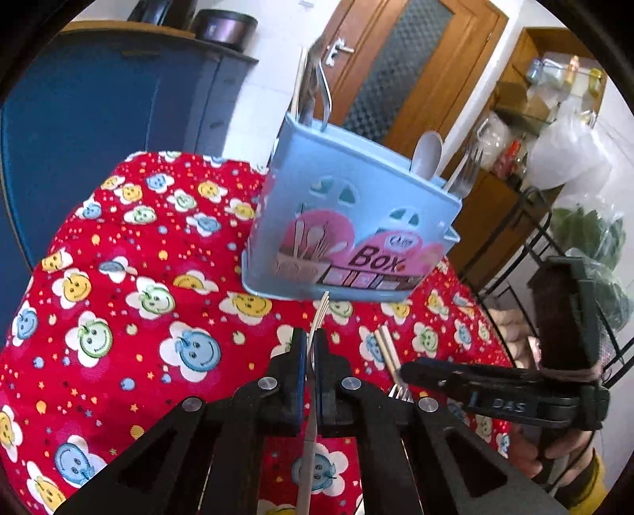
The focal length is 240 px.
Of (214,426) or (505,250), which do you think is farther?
(505,250)

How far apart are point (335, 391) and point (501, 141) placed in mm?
1341

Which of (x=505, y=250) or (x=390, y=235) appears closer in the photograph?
(x=390, y=235)

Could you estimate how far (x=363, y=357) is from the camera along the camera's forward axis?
189 mm

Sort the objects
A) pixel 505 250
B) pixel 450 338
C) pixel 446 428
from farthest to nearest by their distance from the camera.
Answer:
pixel 505 250 → pixel 450 338 → pixel 446 428

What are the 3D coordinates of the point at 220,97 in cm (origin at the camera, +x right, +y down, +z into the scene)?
(-40.9, -77.3, 83.0)

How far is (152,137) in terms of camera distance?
526 mm

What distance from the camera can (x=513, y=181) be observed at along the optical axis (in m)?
0.74

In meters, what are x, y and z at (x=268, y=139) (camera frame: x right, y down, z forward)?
(-0.245, -0.740, 1.219)

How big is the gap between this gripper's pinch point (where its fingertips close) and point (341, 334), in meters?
0.07

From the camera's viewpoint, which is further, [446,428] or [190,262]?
[190,262]

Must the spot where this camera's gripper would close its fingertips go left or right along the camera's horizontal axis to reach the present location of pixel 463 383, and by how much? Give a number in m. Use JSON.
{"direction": "right", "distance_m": 0.086}

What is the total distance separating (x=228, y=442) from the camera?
0.164 ft

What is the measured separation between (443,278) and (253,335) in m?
0.32

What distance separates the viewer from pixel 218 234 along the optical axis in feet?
0.78

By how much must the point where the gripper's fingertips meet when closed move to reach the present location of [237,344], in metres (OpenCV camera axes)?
(-0.049, 0.014, 0.022)

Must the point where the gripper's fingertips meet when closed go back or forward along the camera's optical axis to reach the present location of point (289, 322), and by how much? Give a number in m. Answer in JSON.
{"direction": "forward", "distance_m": 0.048}

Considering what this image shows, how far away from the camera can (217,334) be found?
0.15 meters

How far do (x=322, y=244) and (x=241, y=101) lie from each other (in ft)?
4.27

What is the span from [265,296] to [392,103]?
1.32m

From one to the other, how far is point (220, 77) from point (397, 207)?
1020mm

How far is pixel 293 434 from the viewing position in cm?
6.6

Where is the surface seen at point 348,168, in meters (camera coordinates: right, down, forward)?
(0.022, -0.061, 0.136)

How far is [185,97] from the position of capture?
22.63 inches

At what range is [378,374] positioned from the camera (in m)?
0.18

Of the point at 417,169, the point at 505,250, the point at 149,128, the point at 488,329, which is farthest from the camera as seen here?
the point at 505,250

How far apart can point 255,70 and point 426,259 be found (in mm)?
1311
